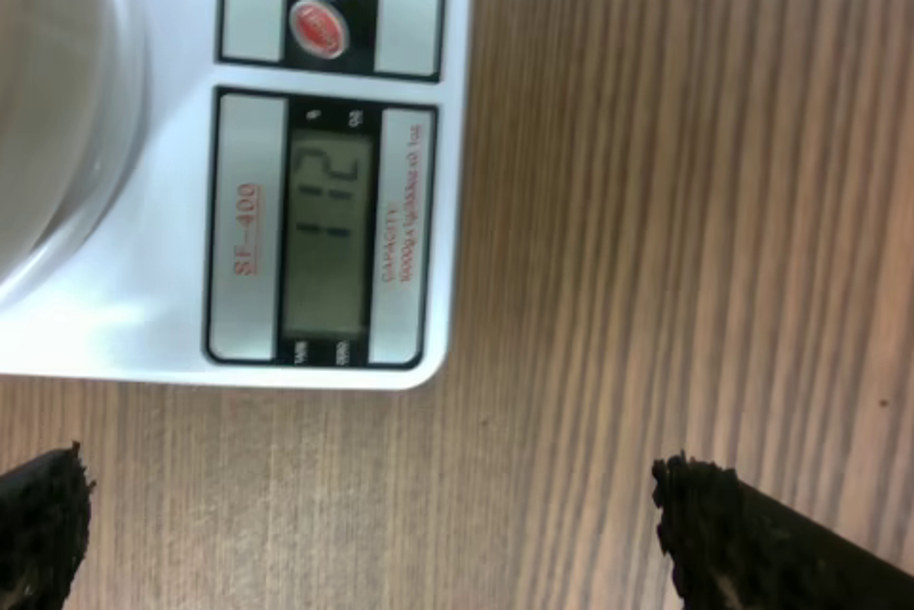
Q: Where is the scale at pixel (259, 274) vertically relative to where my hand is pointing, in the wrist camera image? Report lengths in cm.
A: up by 0.4 cm
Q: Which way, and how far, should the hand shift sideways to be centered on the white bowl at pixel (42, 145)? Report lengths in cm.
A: left by 4.9 cm
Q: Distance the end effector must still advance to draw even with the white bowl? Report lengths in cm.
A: around 1.6 cm
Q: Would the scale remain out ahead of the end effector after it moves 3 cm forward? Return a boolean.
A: true
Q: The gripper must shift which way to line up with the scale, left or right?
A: left
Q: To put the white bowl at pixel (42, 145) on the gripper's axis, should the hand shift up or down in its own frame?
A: up
